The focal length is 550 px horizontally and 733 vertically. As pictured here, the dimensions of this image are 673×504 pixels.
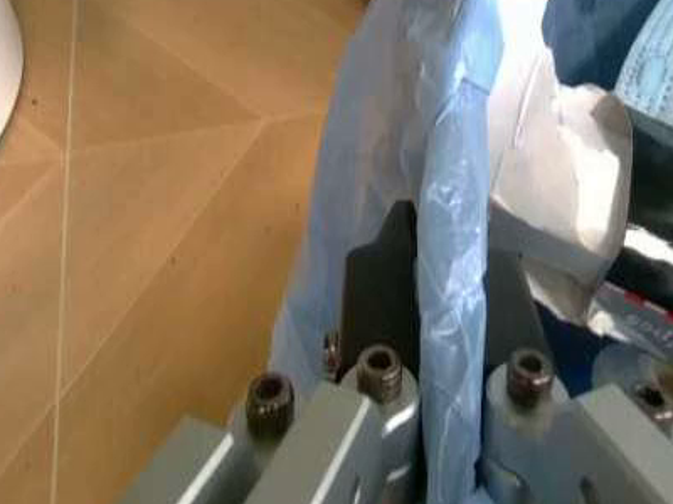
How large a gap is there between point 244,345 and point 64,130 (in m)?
0.266

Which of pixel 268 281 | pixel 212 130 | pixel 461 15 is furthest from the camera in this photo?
pixel 212 130

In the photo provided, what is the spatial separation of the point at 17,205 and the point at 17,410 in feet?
0.516

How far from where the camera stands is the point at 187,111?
0.596 metres

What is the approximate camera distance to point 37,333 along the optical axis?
48.9cm

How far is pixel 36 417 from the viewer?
460mm

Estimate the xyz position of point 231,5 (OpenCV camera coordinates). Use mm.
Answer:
(-126, -224, 666)

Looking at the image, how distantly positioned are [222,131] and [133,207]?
108mm

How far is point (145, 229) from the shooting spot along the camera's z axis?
1.755ft

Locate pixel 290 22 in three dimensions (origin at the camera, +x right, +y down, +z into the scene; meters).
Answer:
(-0.054, -0.207, 0.658)

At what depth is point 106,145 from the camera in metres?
0.573

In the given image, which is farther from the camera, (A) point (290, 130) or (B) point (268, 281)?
(A) point (290, 130)

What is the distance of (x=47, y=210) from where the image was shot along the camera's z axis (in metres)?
0.539

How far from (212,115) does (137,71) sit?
3.84 inches

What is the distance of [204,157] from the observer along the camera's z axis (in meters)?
0.573

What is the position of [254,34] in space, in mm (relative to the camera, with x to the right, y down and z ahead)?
(-95, -193, 648)

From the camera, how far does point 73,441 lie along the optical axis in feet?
1.488

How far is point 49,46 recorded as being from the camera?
24.62 inches

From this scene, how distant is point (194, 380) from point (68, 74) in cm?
31.1

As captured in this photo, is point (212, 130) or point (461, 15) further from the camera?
point (212, 130)

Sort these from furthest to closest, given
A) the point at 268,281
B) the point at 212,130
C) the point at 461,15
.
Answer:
the point at 212,130 → the point at 268,281 → the point at 461,15

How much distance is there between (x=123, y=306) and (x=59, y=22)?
299mm

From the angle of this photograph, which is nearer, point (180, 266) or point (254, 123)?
point (180, 266)
